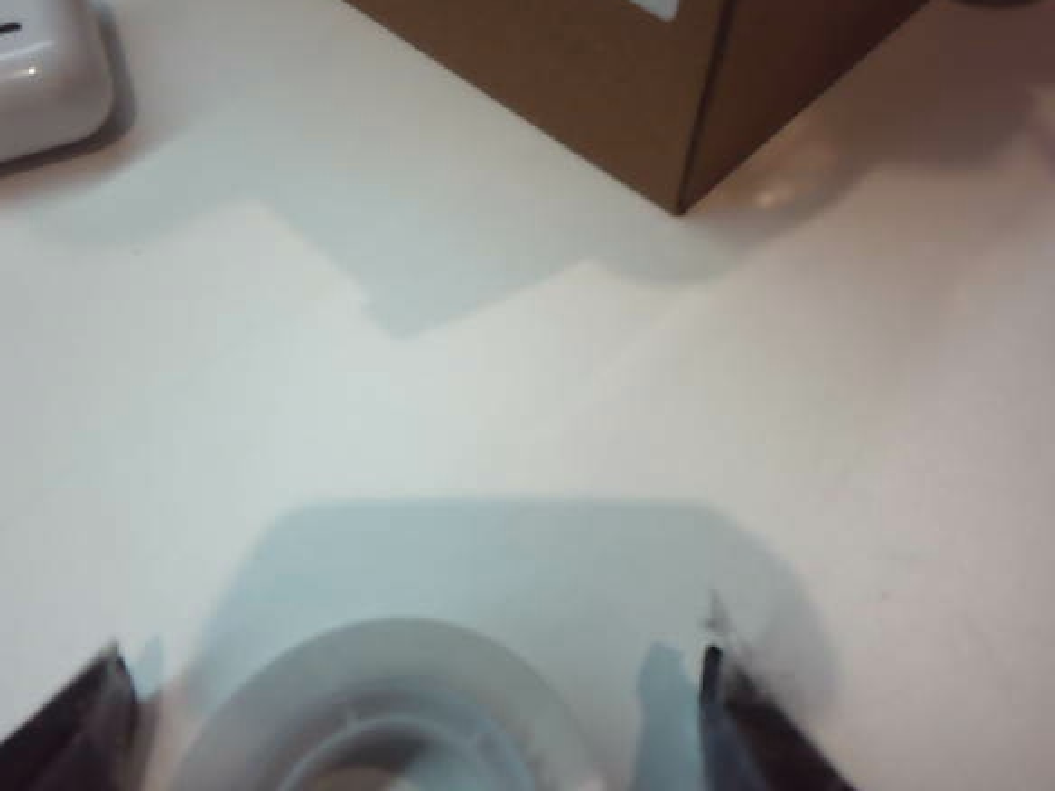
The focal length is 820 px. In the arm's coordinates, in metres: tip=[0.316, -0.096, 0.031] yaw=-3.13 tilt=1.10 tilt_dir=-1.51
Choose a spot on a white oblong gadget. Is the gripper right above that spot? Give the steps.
White oblong gadget: pixel (4, 76)
Where the gripper would land: (418, 696)
Gap right in the picture ≈ -0.075 m
Gap up in the picture ≈ 0.097 m
Picture right, in the arm's axes = (cos(yaw), sin(yaw)) = (cos(-3.13), sin(-3.13)) = (-1.000, -0.012)
Picture up, in the arm's axes = (-sin(yaw), cos(yaw)) = (0.012, -1.000)
Move = gap right × picture right + gap up × picture up = -0.075 × (-1.000, -0.012) + 0.097 × (0.012, -1.000) = (0.076, -0.096) m
New position = tip + move = (0.316, -0.096) + (0.076, -0.096) = (0.392, -0.192) m
Distance to move = √(0.076² + (-0.096)²) = 0.122 m
Lined up (within 0.02 m)? 0.122 ≥ 0.02, so no
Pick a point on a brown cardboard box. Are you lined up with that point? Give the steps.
Brown cardboard box: pixel (660, 100)
Where the gripper would land: (418, 696)
Gap right in the picture ≈ 0.036 m
Gap up in the picture ≈ 0.086 m
Picture right, in the arm's axes = (cos(yaw), sin(yaw)) = (cos(-3.13), sin(-3.13)) = (-1.000, -0.012)
Picture up, in the arm's axes = (-sin(yaw), cos(yaw)) = (0.012, -1.000)
Move = gap right × picture right + gap up × picture up = 0.036 × (-1.000, -0.012) + 0.086 × (0.012, -1.000) = (-0.035, -0.086) m
New position = tip + move = (0.316, -0.096) + (-0.035, -0.086) = (0.281, -0.182) m
Distance to move = √((-0.035)² + (-0.086)²) = 0.093 m
Lined up (within 0.02 m)? 0.093 ≥ 0.02, so no
